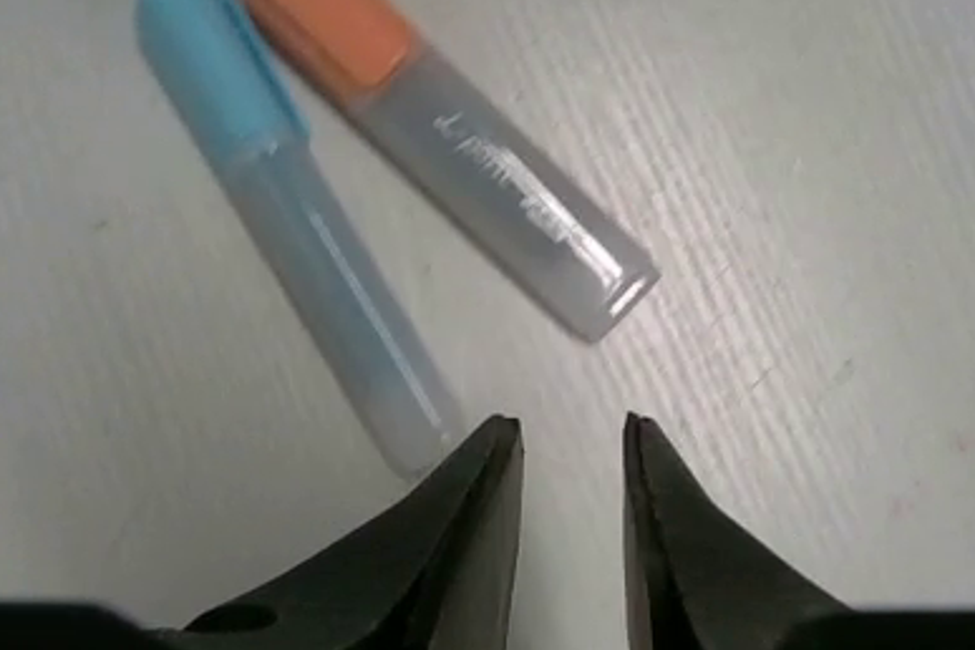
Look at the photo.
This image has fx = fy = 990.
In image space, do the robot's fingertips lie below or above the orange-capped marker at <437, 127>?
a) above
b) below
b
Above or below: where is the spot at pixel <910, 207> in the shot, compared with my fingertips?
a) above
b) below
a
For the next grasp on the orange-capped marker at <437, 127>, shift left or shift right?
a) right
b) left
b
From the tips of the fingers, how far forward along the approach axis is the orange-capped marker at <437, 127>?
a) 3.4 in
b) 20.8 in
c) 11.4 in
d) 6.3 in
a
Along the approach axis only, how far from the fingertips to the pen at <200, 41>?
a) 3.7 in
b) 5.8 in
a
